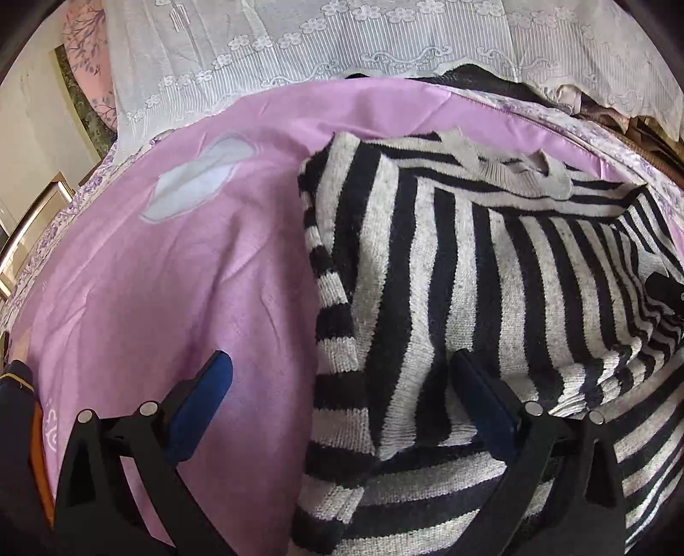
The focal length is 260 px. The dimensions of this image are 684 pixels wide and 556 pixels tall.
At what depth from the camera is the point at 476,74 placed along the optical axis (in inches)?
13.15

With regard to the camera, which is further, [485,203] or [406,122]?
[406,122]

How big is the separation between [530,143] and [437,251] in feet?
0.862

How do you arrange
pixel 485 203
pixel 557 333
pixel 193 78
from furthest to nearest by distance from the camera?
1. pixel 193 78
2. pixel 485 203
3. pixel 557 333

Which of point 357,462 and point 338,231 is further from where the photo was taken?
point 338,231

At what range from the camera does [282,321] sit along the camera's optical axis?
12.2 cm

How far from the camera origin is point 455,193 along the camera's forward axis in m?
0.158

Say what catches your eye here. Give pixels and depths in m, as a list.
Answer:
- pink bedsheet (192, 278): 0.148 m
- striped sweater (470, 299): 0.110 m

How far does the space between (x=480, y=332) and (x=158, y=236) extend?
24.6cm

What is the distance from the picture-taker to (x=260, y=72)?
0.410 metres

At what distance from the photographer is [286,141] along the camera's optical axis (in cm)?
23.0

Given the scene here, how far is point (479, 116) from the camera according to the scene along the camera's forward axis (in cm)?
25.8

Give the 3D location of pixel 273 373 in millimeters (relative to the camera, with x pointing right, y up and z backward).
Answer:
(-29, -41, -107)

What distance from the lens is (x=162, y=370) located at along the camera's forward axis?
0.371ft

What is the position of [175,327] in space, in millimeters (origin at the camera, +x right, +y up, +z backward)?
(-94, -27, -128)

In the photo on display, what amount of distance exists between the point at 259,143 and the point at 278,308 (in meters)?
0.209

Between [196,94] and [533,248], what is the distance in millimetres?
667

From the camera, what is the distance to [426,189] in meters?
0.143
